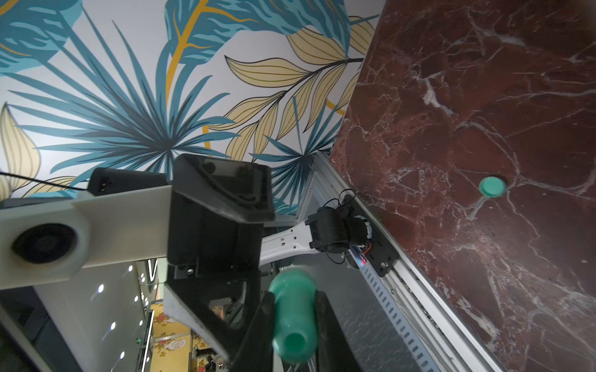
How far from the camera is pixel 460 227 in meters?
0.330

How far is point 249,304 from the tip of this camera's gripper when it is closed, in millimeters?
46

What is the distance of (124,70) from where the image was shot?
17.60 inches

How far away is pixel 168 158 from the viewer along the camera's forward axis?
58.2 cm

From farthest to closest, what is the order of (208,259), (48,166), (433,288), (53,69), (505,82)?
(48,166), (53,69), (433,288), (505,82), (208,259)

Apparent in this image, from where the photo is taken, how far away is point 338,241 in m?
0.419

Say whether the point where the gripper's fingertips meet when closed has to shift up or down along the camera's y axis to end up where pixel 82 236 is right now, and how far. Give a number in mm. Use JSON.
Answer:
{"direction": "up", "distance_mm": 22}

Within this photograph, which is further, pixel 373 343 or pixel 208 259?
pixel 373 343

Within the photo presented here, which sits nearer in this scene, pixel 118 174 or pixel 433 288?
pixel 118 174

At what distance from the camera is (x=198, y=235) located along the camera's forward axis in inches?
5.93

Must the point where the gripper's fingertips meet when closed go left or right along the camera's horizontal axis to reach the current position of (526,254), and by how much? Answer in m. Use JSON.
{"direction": "right", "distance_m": 0.294}

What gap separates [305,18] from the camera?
508 mm

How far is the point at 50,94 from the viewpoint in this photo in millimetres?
430

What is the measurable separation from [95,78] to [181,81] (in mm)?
163

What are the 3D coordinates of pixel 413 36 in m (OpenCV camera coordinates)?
(0.239, -0.271, 0.414)

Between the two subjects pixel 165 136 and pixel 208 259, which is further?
pixel 165 136

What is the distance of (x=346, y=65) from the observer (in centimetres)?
60.3

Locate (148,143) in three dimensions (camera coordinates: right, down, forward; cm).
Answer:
(-37.5, -9.6, 54.3)

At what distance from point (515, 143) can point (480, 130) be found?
0.148ft

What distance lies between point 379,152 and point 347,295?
36.5 cm

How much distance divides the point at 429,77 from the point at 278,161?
0.458m

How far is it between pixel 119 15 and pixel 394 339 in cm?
81.1

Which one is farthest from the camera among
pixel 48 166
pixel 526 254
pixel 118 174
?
pixel 48 166

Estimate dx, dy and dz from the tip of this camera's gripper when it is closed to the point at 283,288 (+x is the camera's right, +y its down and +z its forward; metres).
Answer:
(-0.005, -0.006, 0.000)

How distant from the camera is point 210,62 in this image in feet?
1.615

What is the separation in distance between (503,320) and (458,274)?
2.59 inches

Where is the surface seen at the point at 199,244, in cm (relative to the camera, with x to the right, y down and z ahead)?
(-6.9, 4.2, 15.3)
